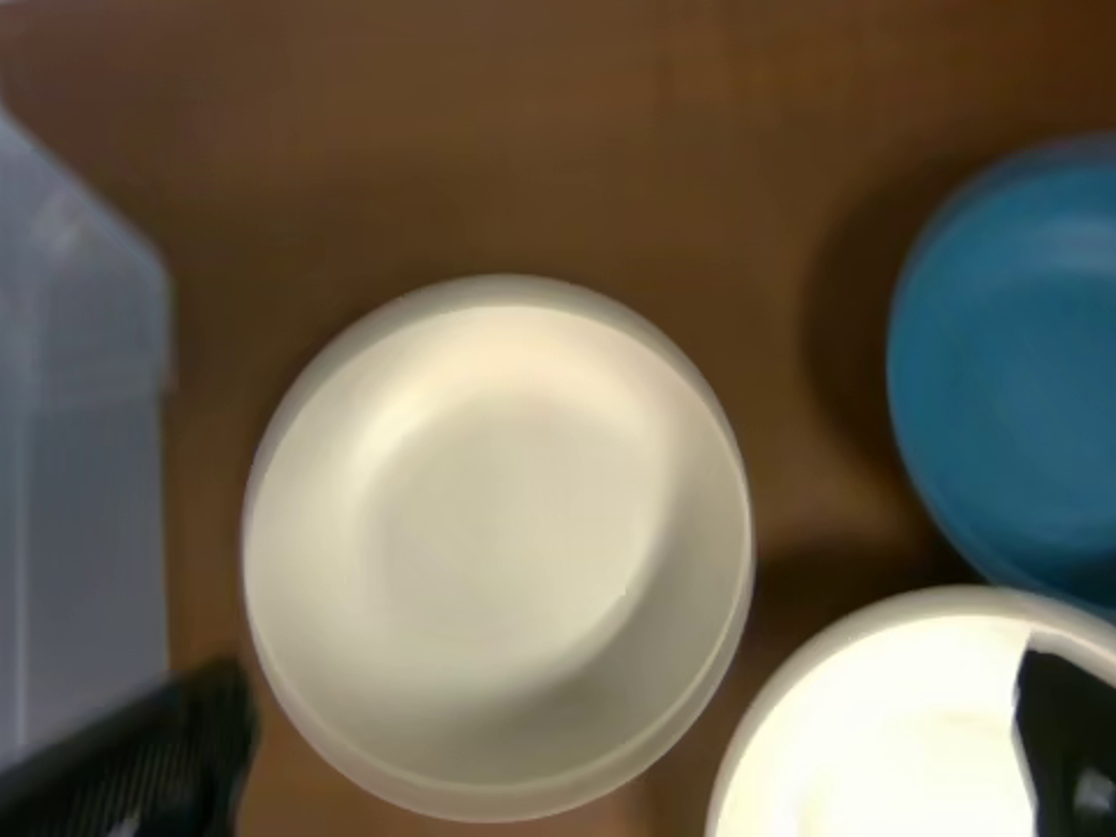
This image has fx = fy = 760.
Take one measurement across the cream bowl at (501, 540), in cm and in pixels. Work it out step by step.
True size ~ 20.6 cm
Edge pixels: (242, 548), (754, 548)
Apparent size = 754 - 242 = 512 px
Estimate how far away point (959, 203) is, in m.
0.38
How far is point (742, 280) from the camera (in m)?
0.37
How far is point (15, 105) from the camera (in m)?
0.41
